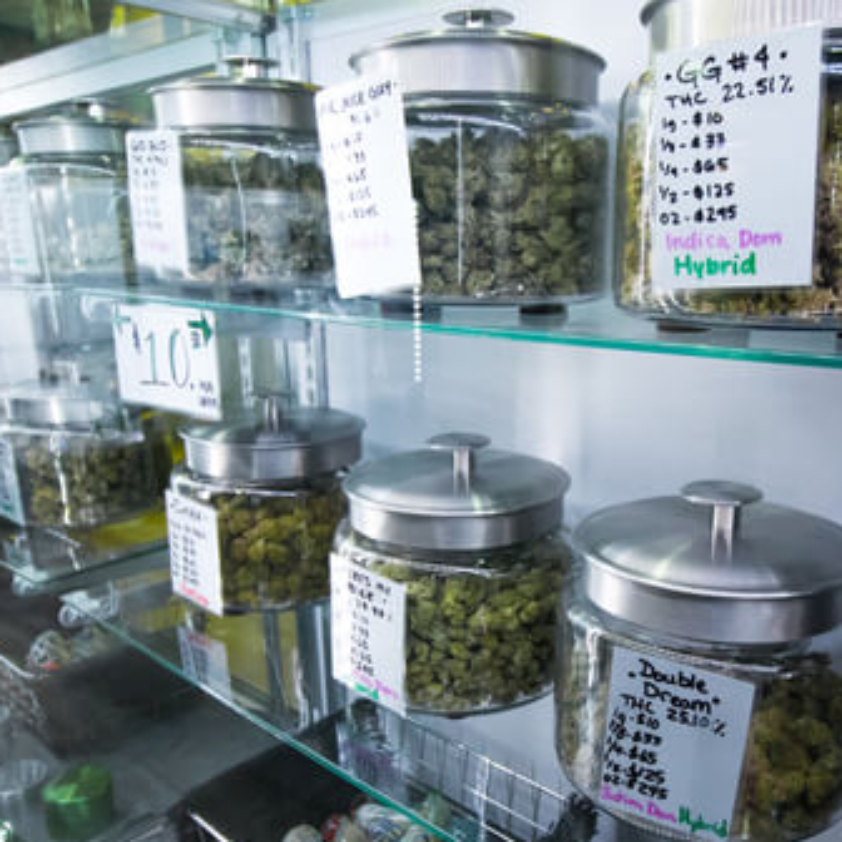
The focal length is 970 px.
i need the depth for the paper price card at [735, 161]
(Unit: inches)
about 16.2 inches
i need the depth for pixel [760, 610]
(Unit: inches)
about 18.0 inches
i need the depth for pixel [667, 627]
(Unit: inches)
about 18.5 inches
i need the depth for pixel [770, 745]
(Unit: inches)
about 18.3 inches
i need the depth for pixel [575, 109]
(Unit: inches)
about 21.7 inches
